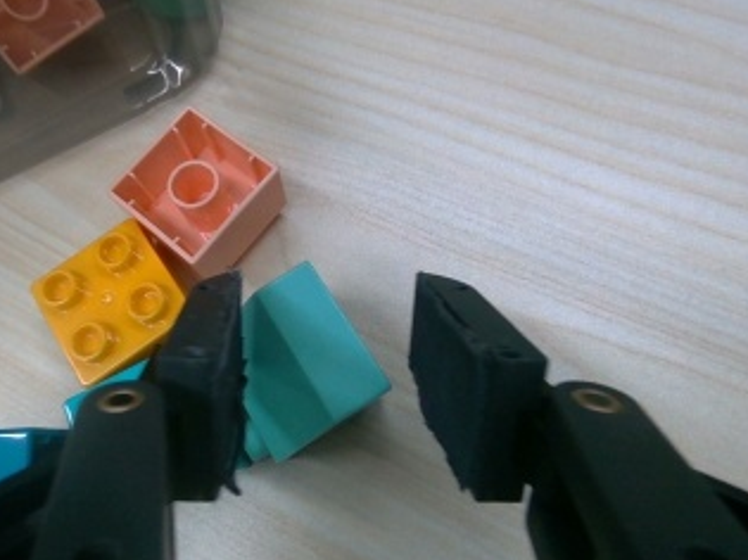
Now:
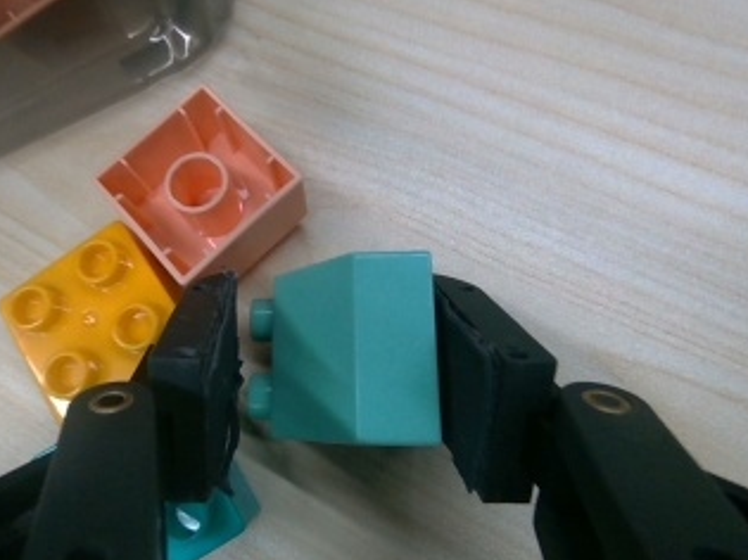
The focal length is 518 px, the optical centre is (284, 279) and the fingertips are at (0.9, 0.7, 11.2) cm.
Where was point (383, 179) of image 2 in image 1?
[344, 181]
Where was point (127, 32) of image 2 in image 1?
[129, 65]
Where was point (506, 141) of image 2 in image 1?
[447, 147]
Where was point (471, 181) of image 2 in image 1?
[417, 181]
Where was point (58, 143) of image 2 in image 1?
[71, 159]
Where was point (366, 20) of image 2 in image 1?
[330, 52]
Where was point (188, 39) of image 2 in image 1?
[181, 71]
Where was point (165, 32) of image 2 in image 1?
[161, 65]
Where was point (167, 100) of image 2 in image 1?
[163, 121]
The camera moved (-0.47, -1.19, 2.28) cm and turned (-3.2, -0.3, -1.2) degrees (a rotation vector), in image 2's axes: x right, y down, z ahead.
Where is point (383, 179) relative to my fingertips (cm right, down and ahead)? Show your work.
Same point in image 1: (344, 181)
Lens distortion: small
With the camera's turn undone = (344, 181) rotated by (3.2, 0.3, 1.2) degrees = (350, 152)
Disparity in x = 350 - 383 = -33 px
Pixels from centre = 350 - 284 = 66 px
Depth = (focal length * move right - pixels from centre * move ahead) / disparity = (518 * (-0.47) - 66 * 2.28) / (-33) = (-243.46 - 150.48) / (-33) = -393.94 / (-33) = 11.9 cm
Right of the camera = (x - centre x) * depth / focal length = (383 - 284) * 11.9 / 518 = 2.3 cm
Down from the camera = (y - centre y) * depth / focal length = (179 - 279) * 11.9 / 518 = -2.3 cm
Offset = (right, down, depth) - fingertips = (2.3, -2.3, 11.9) - (0.9, 0.7, 11.2) = (1.4, -3.0, 0.7) cm
Between the fingers? no
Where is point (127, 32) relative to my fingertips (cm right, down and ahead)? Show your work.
Same point in image 1: (129, 65)
Lens distortion: small
With the camera's turn undone = (129, 65) rotated by (3.2, 0.3, 1.2) degrees = (133, 27)
Disparity in x = 133 - 127 = 6 px, too small to triangulate
Depth: about 13.8 cm
Right of the camera = (x - centre x) * depth / focal length = (127 - 284) * 13.8 / 518 = -4.2 cm
Down from the camera = (y - centre y) * depth / focal length = (32 - 279) * 13.8 / 518 = -6.6 cm
Offset = (right, down, depth) - fingertips = (-4.2, -6.6, 13.8) - (0.9, 0.7, 11.2) = (-5.1, -7.3, 2.6) cm
Between the fingers? no
